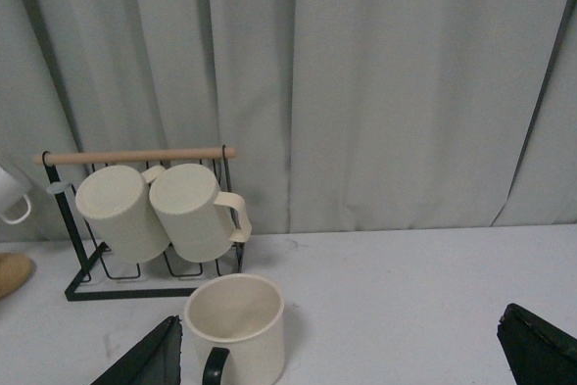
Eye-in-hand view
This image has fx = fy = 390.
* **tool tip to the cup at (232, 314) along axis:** 25.2 cm.
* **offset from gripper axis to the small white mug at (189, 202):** 11.8 cm to the left and 10.9 cm down.
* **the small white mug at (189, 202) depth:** 41.0 cm.
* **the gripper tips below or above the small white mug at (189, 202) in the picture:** Below.
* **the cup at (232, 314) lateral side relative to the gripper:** Left.
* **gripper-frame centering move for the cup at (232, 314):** 7.6 cm to the left and 22.8 cm down.
